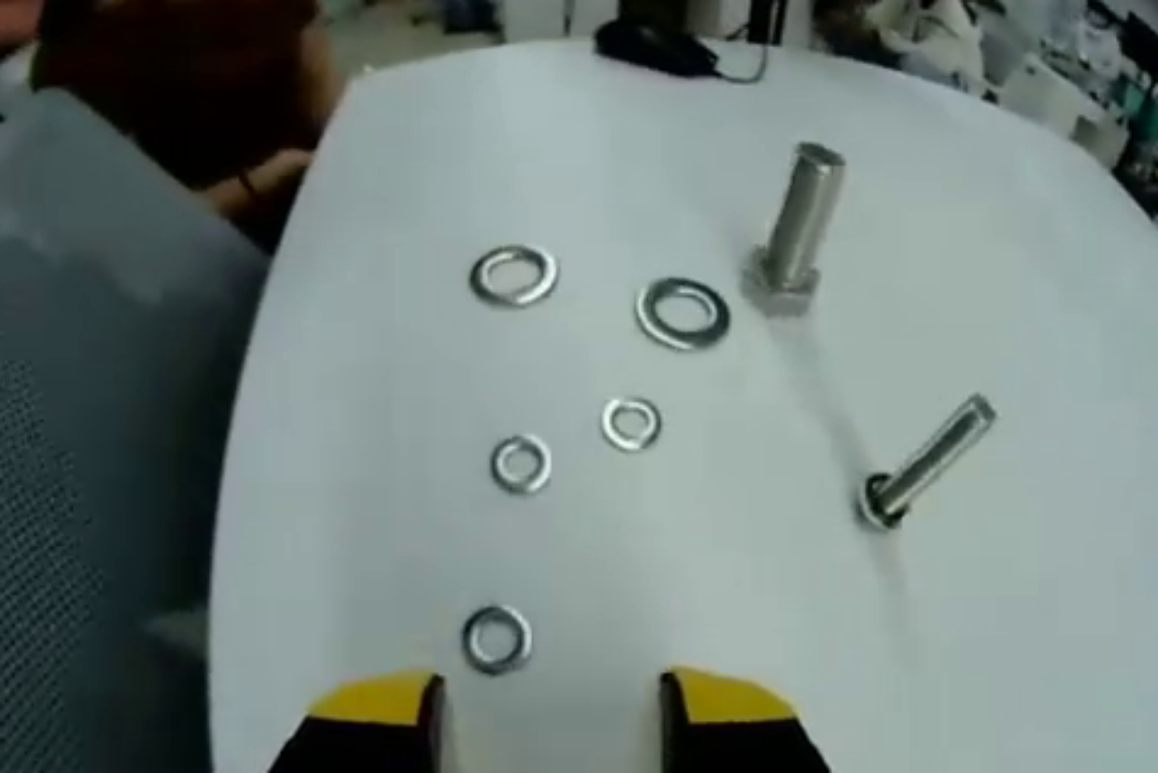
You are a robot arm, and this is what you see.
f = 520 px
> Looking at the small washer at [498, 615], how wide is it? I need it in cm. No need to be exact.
2 centimetres
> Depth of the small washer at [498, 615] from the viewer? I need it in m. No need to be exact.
0.14 metres
